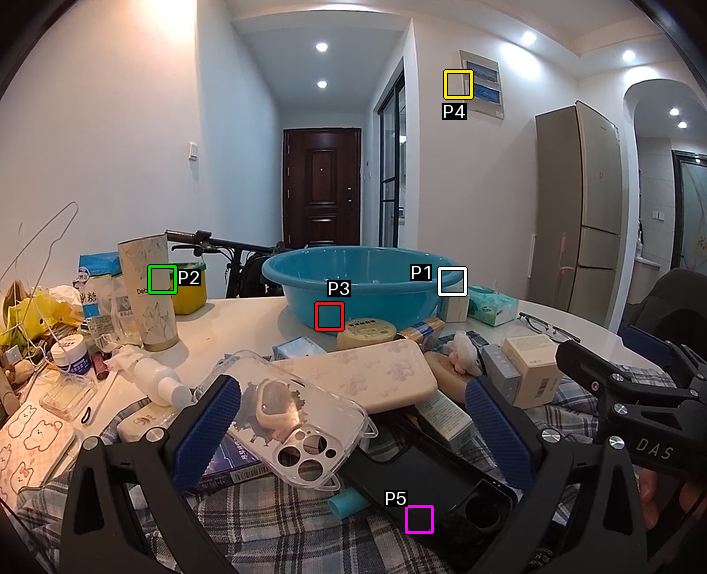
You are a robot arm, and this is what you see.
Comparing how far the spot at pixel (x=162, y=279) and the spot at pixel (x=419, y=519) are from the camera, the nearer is the spot at pixel (x=419, y=519).
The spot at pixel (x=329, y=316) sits 37.5 centimeters from the camera.
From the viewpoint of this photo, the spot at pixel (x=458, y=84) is 125.5 centimeters away.
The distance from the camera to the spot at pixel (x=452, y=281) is 36.0 centimeters.
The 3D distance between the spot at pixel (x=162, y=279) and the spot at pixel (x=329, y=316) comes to 25.1 centimeters.
